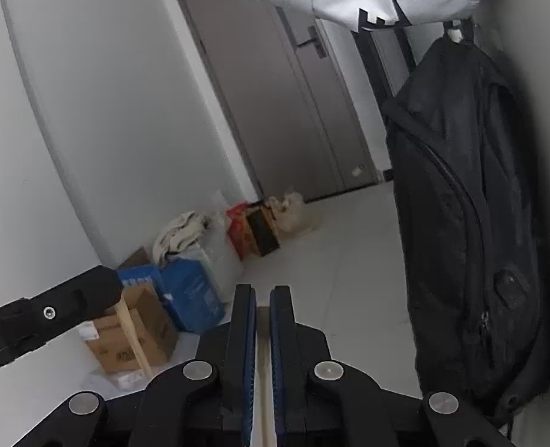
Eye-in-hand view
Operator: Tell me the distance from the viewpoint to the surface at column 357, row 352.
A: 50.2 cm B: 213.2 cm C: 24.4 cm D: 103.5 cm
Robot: D
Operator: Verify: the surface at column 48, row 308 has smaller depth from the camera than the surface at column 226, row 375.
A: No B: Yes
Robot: A
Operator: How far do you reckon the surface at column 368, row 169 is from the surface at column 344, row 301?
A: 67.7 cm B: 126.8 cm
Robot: B
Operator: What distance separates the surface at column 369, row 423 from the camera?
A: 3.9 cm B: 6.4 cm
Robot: B
